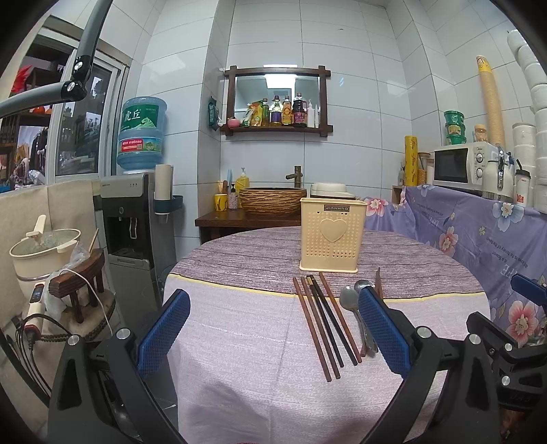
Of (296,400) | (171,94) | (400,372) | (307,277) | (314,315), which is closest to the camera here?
(400,372)

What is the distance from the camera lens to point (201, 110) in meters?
0.988

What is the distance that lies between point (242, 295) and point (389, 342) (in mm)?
312

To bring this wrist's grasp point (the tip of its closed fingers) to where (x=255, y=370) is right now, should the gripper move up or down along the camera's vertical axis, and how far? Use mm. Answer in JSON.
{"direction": "down", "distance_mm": 122}

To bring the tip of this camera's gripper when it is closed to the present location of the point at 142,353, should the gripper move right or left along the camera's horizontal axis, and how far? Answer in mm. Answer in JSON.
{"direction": "left", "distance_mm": 47}

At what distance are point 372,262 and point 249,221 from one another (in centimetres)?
66.7

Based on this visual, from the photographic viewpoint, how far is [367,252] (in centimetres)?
55.8

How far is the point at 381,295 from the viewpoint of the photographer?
1.092 ft

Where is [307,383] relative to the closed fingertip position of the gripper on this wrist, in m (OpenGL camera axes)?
(0.035, -0.126, -0.044)

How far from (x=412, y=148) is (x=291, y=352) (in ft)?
4.769

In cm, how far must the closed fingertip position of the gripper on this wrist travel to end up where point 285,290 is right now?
25.7

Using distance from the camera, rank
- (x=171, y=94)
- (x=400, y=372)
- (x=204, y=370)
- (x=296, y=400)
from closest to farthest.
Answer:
(x=400, y=372) → (x=296, y=400) → (x=204, y=370) → (x=171, y=94)

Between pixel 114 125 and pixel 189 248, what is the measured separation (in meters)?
0.891

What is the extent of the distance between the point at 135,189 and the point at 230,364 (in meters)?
0.888

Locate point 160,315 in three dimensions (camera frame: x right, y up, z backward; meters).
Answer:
(-0.050, -0.038, -0.077)

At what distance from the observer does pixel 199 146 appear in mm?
1039

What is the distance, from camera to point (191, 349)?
217mm

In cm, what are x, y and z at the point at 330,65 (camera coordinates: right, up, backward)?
(43.2, 126.3, -120.2)

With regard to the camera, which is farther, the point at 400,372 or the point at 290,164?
the point at 290,164

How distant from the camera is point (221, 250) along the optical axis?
582mm

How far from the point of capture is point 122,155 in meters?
0.791

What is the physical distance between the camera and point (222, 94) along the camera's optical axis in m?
1.277

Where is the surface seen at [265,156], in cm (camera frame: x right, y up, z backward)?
(-5.8, 51.0, -140.0)

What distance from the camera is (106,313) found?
0.400 meters

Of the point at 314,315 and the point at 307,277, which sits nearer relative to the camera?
the point at 314,315

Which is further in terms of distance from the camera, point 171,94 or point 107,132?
point 171,94

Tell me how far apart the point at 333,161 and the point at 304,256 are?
1.133 metres
